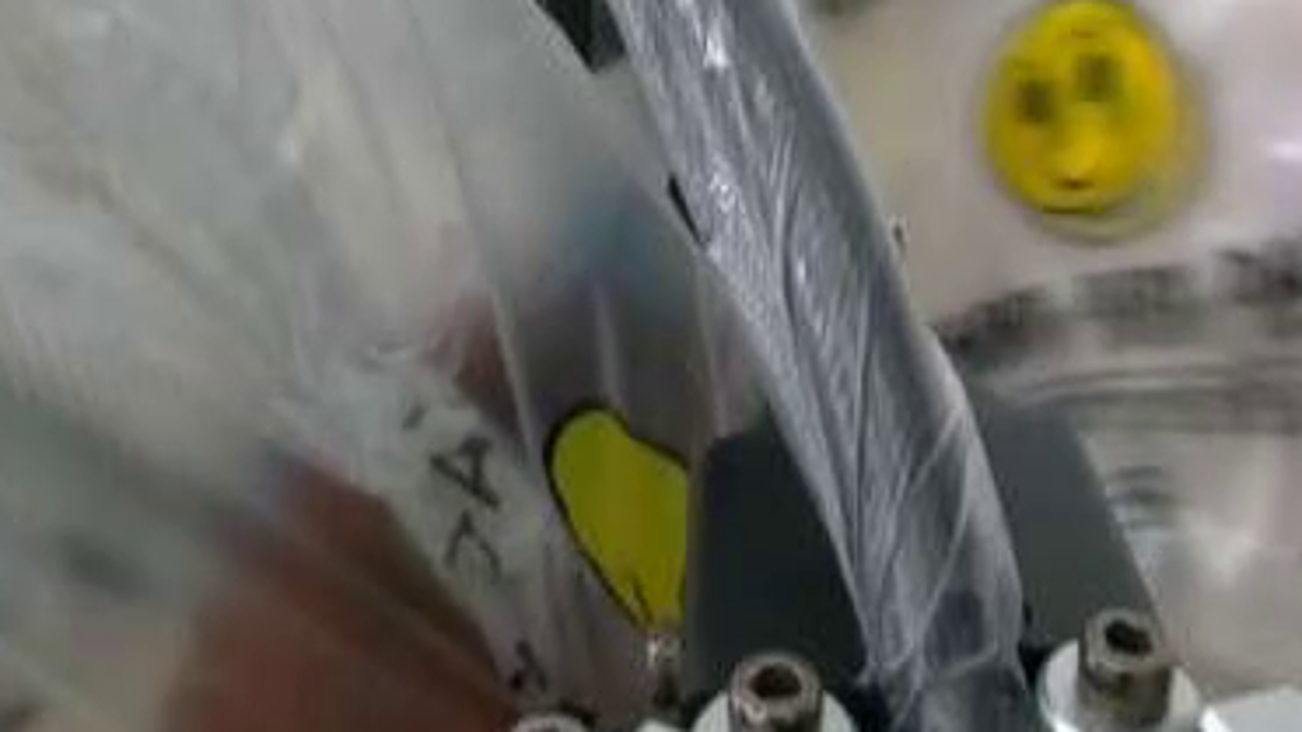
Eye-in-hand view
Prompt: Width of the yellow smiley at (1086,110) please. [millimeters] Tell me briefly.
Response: The span of the yellow smiley at (1086,110) from edge to edge is 87 mm.

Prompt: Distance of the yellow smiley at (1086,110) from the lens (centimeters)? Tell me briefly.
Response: The camera sees the yellow smiley at (1086,110) at a depth of 41.0 cm.

